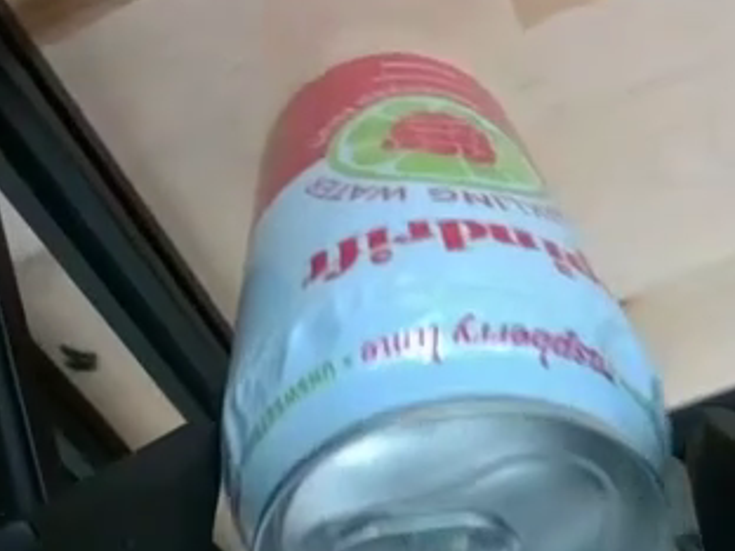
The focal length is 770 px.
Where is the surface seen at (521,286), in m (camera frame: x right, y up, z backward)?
(0.021, -0.002, -0.103)

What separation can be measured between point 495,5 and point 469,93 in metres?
0.031

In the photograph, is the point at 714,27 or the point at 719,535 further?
the point at 714,27

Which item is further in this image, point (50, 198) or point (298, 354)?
point (50, 198)

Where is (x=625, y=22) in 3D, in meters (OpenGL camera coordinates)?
(0.063, 0.062, -0.190)

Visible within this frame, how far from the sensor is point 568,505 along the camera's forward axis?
0.324 ft

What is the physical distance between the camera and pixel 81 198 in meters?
0.198

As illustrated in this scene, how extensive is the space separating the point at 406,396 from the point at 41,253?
6.28 inches

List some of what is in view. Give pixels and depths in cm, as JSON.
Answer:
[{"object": "can", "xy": [420, 403], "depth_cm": 8.9}]

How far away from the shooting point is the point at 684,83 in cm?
19.9

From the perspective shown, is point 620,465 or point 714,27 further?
point 714,27

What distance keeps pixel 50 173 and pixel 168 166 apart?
1.19 inches

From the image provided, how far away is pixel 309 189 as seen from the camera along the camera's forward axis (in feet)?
0.423

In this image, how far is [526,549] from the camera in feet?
0.334

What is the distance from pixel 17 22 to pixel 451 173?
123 millimetres

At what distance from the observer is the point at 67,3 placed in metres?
0.185

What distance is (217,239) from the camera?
0.221m

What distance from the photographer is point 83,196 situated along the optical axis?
198 mm
